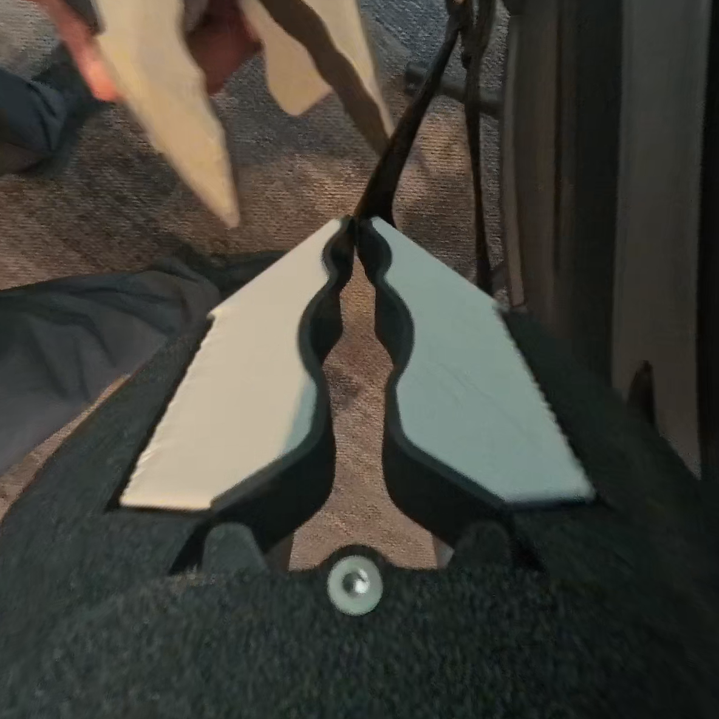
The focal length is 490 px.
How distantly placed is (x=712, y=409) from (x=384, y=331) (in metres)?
0.24

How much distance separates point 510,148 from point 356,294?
452 millimetres

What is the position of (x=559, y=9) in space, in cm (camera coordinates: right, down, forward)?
(16.2, -28.3, 34.7)

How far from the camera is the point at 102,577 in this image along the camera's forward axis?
0.201 feet

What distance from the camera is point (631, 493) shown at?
0.227 feet

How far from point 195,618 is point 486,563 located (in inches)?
1.26

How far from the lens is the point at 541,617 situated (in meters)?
0.06

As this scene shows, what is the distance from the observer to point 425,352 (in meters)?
0.09

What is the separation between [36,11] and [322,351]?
1015 millimetres

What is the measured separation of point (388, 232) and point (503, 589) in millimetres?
86

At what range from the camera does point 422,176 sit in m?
0.81

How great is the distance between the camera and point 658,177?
0.27 meters

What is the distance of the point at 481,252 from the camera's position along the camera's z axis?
2.269ft

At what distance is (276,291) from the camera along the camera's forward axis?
102 millimetres

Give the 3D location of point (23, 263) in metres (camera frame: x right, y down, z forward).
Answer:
(-0.618, -0.186, 0.884)

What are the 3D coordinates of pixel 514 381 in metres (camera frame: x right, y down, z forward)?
(0.026, 0.002, 0.084)

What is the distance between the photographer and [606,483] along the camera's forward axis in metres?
0.07
